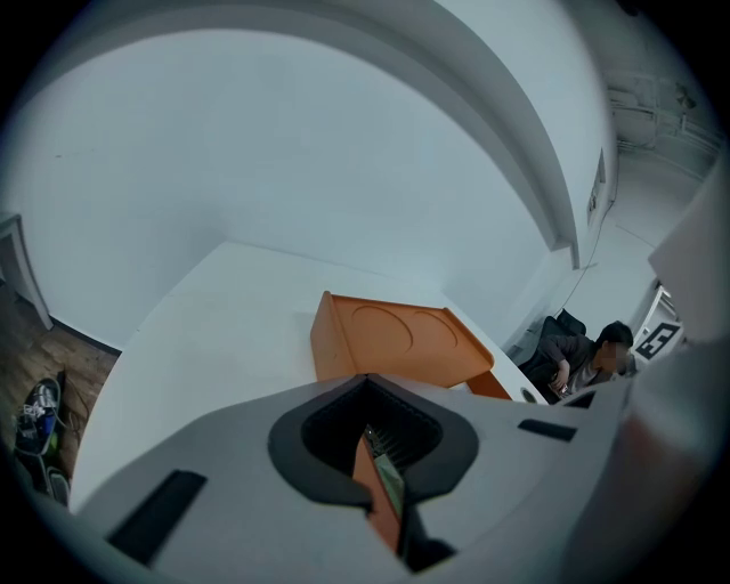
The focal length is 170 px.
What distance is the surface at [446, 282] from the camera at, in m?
Roughly 0.719 m from the viewpoint.
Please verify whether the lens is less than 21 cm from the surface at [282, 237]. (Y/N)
N
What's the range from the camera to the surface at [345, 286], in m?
Estimated at 0.421 m.
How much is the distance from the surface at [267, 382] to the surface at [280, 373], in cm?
That's roughly 1.9 cm.
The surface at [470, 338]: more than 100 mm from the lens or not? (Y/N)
Y
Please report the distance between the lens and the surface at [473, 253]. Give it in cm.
Around 68.2 cm.
